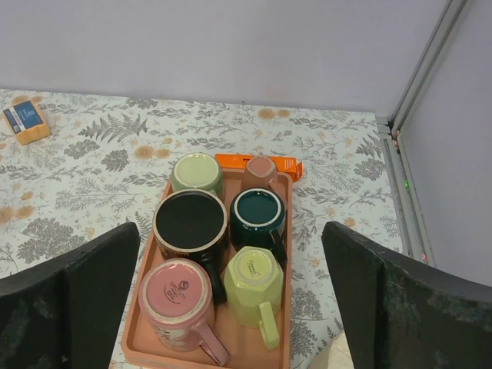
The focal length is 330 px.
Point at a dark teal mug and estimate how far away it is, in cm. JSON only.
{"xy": [257, 215], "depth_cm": 48.7}
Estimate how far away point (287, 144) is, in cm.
71.7
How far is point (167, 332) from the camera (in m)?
0.382
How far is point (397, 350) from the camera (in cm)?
8.4
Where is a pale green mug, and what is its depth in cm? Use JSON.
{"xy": [197, 172], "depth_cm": 53.2}
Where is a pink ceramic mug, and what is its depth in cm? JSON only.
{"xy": [174, 296], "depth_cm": 38.7}
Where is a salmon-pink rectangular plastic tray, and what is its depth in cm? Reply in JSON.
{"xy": [241, 342], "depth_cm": 46.0}
